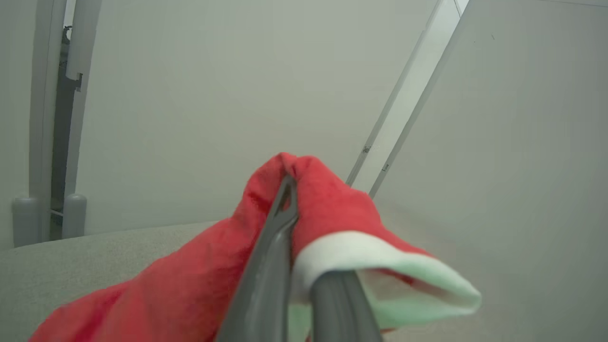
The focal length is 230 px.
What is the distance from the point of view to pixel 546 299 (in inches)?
23.72

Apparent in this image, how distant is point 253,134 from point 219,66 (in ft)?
0.68

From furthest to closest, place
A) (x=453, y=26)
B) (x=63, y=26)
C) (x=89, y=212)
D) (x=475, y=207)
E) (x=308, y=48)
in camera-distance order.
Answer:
(x=453, y=26)
(x=475, y=207)
(x=308, y=48)
(x=89, y=212)
(x=63, y=26)

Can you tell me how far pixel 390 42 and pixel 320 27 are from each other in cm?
36.4

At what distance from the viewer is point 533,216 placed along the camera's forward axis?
65.2cm

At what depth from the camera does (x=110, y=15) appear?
0.38m

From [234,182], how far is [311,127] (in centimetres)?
32.4

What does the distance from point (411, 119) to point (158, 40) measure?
0.93 meters

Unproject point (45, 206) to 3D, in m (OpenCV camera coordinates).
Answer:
(-0.523, 0.074, 0.449)

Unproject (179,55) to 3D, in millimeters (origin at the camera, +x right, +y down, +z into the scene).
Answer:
(-252, -237, 473)

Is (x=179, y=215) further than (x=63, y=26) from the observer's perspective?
Yes

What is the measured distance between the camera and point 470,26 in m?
0.81

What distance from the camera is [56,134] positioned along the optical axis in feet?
1.34

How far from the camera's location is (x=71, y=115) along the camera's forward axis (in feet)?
1.34

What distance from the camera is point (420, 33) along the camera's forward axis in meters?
0.94

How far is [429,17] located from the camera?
0.92 metres

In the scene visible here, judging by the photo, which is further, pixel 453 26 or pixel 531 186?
pixel 453 26

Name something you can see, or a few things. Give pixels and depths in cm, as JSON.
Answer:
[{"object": "seat", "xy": [71, 266], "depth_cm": 24.5}]
